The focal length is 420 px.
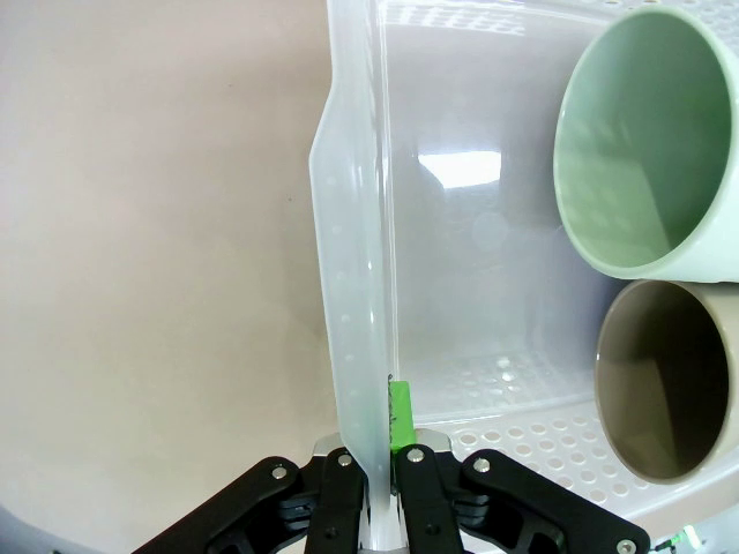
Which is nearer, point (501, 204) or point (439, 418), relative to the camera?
point (501, 204)

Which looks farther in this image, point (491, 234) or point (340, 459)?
point (491, 234)

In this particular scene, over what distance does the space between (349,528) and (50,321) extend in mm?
216

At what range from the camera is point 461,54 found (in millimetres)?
144

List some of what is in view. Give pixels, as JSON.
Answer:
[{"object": "mint cup", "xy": [647, 139]}]

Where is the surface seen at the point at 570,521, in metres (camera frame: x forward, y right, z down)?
(0.070, 0.042, 0.050)

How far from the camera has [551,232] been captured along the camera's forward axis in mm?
175

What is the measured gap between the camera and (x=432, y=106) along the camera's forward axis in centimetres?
15.4

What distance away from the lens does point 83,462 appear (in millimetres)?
235

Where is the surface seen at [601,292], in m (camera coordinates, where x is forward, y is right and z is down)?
(0.186, 0.115, 0.005)

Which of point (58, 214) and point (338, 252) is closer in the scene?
point (338, 252)

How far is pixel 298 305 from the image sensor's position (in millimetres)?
185

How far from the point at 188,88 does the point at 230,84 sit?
0.061 feet

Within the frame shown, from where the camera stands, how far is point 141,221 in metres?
0.170

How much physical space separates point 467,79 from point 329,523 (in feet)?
0.515

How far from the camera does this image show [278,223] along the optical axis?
0.561ft

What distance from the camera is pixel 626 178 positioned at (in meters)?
0.151

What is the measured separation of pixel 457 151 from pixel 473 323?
3.09 inches
